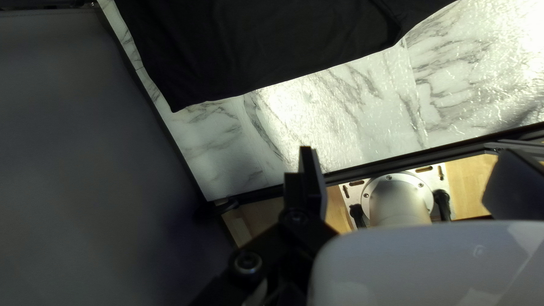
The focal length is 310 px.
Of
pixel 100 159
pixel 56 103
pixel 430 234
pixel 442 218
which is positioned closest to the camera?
pixel 430 234

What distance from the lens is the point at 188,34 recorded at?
1.730 ft

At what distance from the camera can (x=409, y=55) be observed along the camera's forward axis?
0.464 metres

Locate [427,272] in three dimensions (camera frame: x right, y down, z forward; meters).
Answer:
(0.033, 0.024, 0.066)

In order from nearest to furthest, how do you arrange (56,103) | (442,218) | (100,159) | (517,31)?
(517,31), (56,103), (100,159), (442,218)

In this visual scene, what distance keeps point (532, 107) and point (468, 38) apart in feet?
0.475

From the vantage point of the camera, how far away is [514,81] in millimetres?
445

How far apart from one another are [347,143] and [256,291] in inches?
19.21

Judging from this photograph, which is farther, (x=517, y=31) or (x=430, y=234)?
(x=517, y=31)

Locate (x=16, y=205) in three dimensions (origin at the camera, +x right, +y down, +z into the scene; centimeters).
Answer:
(-32.7, 5.8, 38.8)

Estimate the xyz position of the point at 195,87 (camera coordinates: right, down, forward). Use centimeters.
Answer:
(-14.4, -13.4, 56.3)

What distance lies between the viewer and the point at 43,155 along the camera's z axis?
43.1cm

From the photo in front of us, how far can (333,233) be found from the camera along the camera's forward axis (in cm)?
9.4

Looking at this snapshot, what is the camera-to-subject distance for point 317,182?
114 mm

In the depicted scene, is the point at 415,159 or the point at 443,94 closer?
the point at 443,94

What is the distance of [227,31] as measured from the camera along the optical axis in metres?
0.511

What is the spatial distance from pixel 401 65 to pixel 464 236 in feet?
1.502

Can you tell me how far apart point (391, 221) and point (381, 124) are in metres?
0.168

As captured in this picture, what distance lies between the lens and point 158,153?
62.7 cm

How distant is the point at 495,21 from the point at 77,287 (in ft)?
2.255

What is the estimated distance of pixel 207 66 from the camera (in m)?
0.543

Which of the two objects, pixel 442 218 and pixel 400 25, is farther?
pixel 442 218

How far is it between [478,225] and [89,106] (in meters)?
0.578
